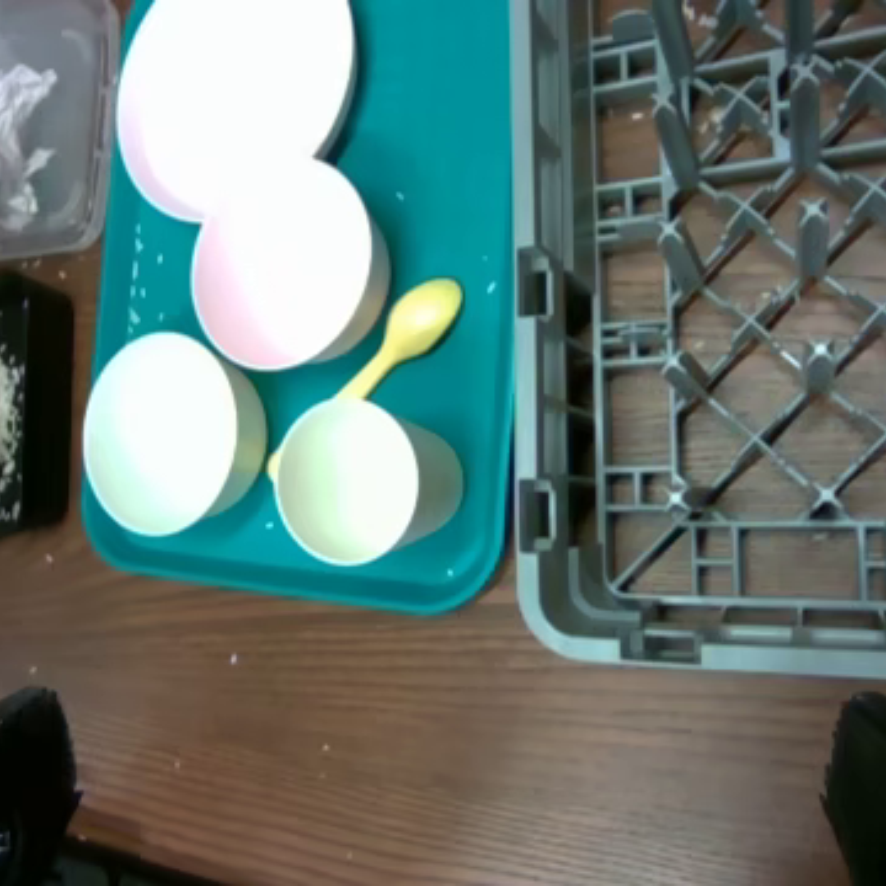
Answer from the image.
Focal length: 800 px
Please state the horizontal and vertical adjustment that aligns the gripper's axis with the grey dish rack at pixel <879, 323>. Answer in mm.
right by 189, down by 29

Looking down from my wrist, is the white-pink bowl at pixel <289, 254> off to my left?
Yep

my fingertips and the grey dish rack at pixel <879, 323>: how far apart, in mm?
332

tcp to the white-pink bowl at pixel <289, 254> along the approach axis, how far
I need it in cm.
41.1

